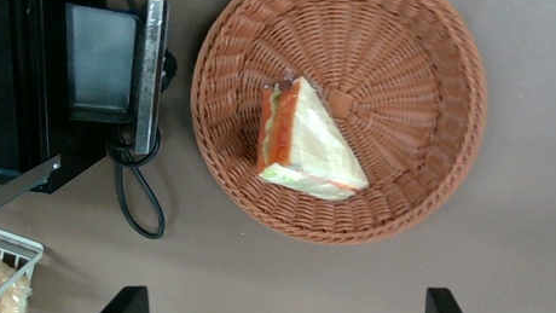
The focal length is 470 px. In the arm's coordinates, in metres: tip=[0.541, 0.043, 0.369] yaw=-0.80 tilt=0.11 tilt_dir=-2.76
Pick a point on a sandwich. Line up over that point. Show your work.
Sandwich: at (312, 143)
Going straight down, the gripper lands at: (325, 109)
Offset right in the picture ≈ -0.011 m
Offset up in the picture ≈ -0.023 m
Picture right, in the arm's axes = (cos(yaw), sin(yaw)) = (cos(-0.80), sin(-0.80)) = (0.697, -0.717)
Picture up, in the arm's axes = (-sin(yaw), cos(yaw)) = (0.717, 0.697)
Move = offset right × picture right + offset up × picture up = -0.011 × (0.697, -0.717) + (-0.023) × (0.717, 0.697) = (-0.024, -0.008) m
Goal = tip + move = (0.541, 0.043) + (-0.024, -0.008) = (0.517, 0.035) m
Distance to move = √((-0.024)² + (-0.008)²) = 0.025 m
Lined up before moving (within 0.02 m)? 0.025 ≥ 0.02, so no
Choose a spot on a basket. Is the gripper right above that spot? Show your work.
Basket: at (420, 64)
Going straight down, the gripper lands at: (325, 109)
Offset right in the picture ≈ 0.097 m
Offset up in the picture ≈ 0.041 m
Picture right, in the arm's axes = (cos(yaw), sin(yaw)) = (cos(-0.80), sin(-0.80)) = (0.697, -0.717)
Picture up, in the arm's axes = (-sin(yaw), cos(yaw)) = (0.717, 0.697)
Move = offset right × picture right + offset up × picture up = 0.097 × (0.697, -0.717) + 0.041 × (0.717, 0.697) = (0.097, -0.041) m
Goal = tip + move = (0.541, 0.043) + (0.097, -0.041) = (0.638, 0.002) m
Distance to move = √(0.097² + (-0.041)²) = 0.105 m
Lined up (within 0.02 m)? 0.105 ≥ 0.02, so no
